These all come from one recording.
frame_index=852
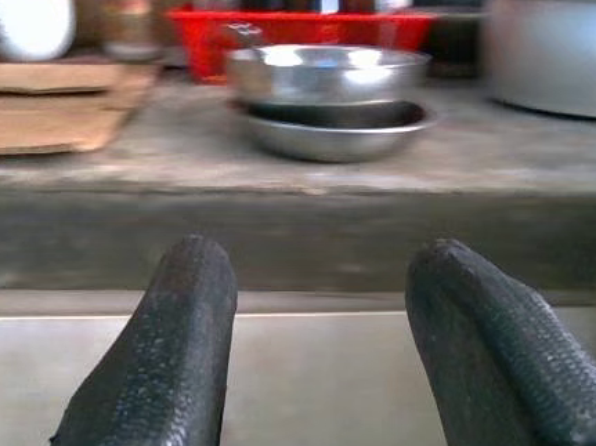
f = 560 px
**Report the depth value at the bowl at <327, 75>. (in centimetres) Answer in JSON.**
{"value_cm": 37.5}

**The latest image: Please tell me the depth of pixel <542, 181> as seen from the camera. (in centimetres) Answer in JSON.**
{"value_cm": 38.1}

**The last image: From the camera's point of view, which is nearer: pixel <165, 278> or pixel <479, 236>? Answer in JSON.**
{"value": "pixel <165, 278>"}

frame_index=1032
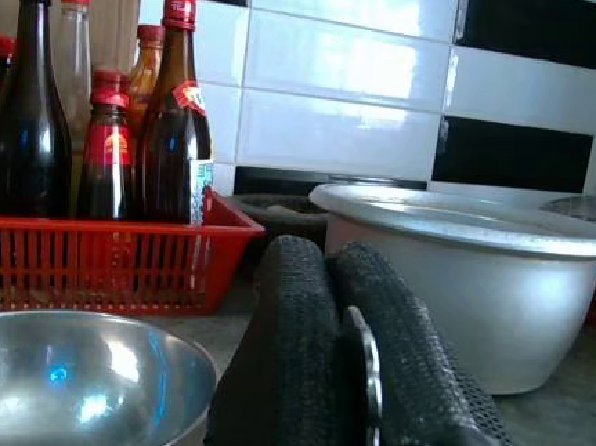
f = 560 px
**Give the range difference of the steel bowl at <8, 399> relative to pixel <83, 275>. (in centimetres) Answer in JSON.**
{"value_cm": -19.1}

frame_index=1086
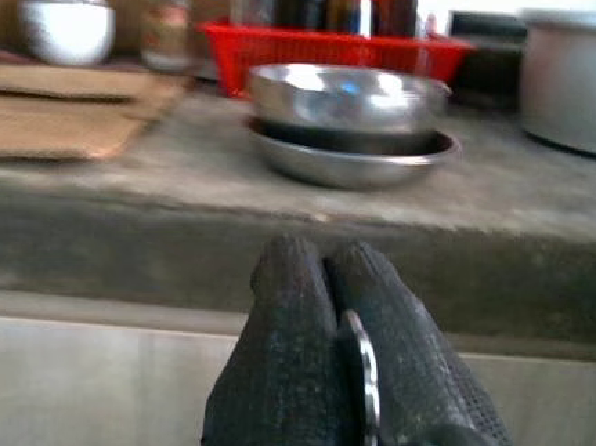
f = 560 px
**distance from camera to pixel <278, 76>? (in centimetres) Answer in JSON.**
{"value_cm": 45.5}

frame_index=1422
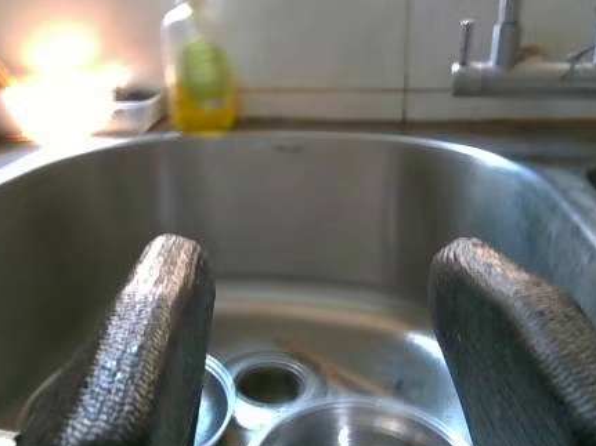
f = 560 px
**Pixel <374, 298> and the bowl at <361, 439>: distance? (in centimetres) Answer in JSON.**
{"value_cm": 19.4}

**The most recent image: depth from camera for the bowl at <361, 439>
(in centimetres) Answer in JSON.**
{"value_cm": 42.3}

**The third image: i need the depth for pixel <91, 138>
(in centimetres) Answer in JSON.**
{"value_cm": 42.2}

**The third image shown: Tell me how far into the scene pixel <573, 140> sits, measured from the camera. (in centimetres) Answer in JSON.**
{"value_cm": 54.6}

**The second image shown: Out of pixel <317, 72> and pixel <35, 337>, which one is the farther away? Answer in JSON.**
{"value": "pixel <317, 72>"}

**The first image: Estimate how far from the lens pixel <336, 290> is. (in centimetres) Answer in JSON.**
{"value_cm": 38.3}

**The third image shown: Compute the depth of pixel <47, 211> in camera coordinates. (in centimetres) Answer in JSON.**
{"value_cm": 33.9}

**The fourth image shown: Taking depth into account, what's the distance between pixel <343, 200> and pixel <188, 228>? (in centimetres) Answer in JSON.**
{"value_cm": 16.9}

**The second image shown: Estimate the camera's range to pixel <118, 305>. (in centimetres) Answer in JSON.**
{"value_cm": 45.6}

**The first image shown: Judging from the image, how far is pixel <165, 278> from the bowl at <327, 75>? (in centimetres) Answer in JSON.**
{"value_cm": 31.4}

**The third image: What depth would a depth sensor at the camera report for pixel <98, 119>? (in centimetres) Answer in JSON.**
{"value_cm": 48.0}

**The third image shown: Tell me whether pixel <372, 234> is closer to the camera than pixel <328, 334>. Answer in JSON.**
{"value": false}

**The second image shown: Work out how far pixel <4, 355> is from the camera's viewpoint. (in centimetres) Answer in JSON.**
{"value_cm": 25.1}

